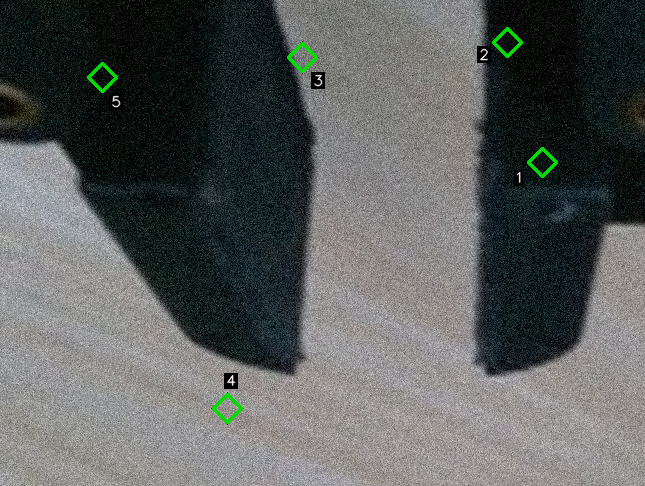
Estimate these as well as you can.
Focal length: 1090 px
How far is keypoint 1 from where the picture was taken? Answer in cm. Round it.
7 centimetres.

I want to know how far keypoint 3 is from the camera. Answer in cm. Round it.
17 centimetres.

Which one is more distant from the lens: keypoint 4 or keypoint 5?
Keypoint 4.

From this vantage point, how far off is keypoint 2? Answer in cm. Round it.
8 centimetres.

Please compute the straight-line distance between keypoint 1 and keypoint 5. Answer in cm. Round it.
3 centimetres.

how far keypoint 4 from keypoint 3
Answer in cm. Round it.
7 centimetres.

